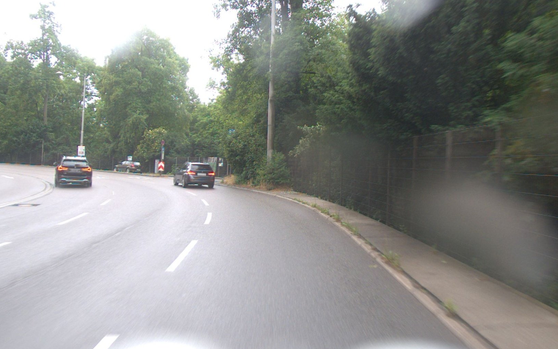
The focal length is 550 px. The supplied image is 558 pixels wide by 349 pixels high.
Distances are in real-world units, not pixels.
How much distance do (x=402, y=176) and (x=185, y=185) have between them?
20.1 meters

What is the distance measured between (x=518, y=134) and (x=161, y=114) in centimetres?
6716

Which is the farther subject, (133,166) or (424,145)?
(133,166)

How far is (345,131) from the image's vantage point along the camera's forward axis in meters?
15.6

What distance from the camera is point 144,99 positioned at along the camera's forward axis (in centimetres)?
7061

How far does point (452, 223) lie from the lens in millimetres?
10710

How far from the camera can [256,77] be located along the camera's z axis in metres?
34.3

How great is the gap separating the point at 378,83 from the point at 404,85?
33.0 inches

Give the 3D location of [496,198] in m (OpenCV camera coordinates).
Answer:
(3.28, 0.34, 8.31)

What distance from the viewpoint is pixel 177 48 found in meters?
78.0

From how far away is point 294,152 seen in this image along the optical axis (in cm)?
2707

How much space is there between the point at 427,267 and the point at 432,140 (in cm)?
301

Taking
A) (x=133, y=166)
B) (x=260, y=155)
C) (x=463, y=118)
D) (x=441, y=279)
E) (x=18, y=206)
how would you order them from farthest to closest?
1. (x=133, y=166)
2. (x=260, y=155)
3. (x=18, y=206)
4. (x=463, y=118)
5. (x=441, y=279)

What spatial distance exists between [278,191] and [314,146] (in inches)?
124

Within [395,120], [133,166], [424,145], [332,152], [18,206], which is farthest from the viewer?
[133,166]

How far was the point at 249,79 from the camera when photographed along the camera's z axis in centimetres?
3871

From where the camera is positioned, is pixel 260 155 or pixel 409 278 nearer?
pixel 409 278

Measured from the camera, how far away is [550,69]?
7235 millimetres

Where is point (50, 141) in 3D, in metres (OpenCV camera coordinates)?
(-32.88, -4.52, 80.46)

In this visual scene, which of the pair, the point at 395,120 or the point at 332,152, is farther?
the point at 332,152

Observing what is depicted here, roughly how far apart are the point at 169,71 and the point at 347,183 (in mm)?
53655

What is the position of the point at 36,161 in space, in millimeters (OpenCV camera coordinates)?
(-34220, -1793, 78988)

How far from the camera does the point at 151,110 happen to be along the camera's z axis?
69.3m
